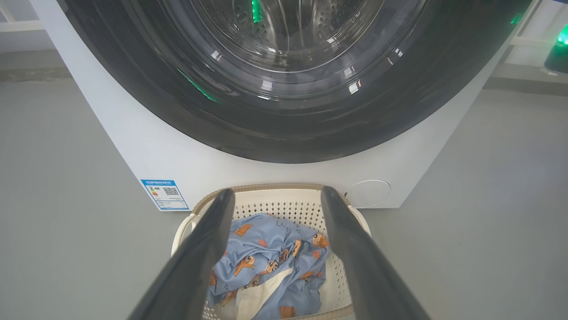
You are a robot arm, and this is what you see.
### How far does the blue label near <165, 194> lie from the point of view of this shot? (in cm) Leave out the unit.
46.3

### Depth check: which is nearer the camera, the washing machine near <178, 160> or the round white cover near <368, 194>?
washing machine

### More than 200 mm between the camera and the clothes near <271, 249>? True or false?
true

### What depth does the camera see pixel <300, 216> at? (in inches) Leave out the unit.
18.6

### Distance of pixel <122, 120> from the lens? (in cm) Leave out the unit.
33.6

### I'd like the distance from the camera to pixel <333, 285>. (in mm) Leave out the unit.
407

